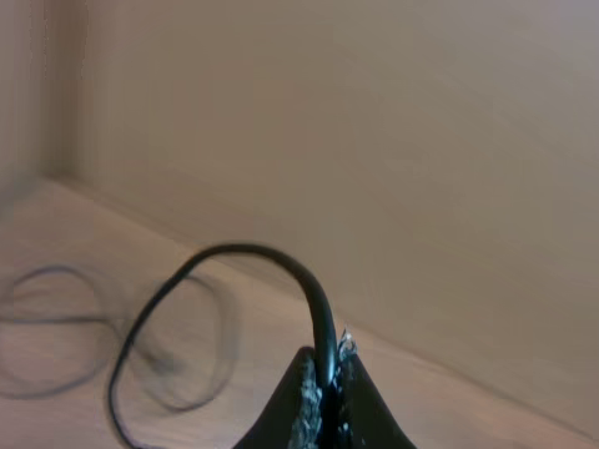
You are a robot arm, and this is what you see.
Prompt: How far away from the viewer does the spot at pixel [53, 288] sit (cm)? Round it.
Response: Close to 55 cm.

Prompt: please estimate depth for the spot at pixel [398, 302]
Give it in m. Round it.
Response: Roughly 0.63 m.

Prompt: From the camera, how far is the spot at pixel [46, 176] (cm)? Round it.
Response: 66 cm or so.

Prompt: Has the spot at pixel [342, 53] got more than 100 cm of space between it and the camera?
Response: no

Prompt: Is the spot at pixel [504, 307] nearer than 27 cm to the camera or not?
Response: no

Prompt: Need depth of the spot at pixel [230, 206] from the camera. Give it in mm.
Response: Maybe 604 mm.

